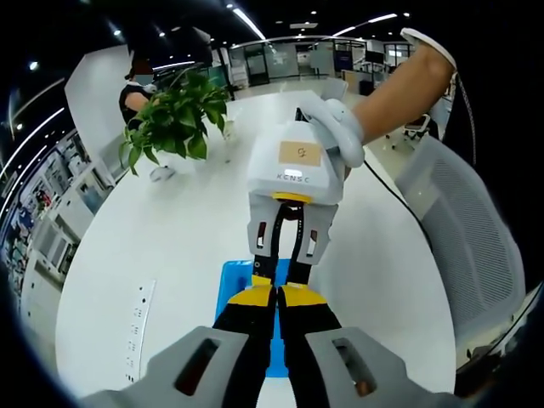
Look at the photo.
depth of the spot at (161, 127) -> Around 383 millimetres
Looking at this photo, what's the depth of the spot at (316, 83)? -> Around 4669 millimetres
If you measured from the camera, would the spot at (343, 199) or the spot at (259, 59) be closer? -> The spot at (343, 199)
i need the depth for the spot at (235, 182) -> Around 492 millimetres
How far away from the viewer does the spot at (195, 111) sit? -> Around 405 millimetres
What depth does the camera see the spot at (342, 67) at? -> Around 4332 millimetres
What's the straight distance from the spot at (343, 199) over to the spot at (195, 111)? -> Around 440 millimetres
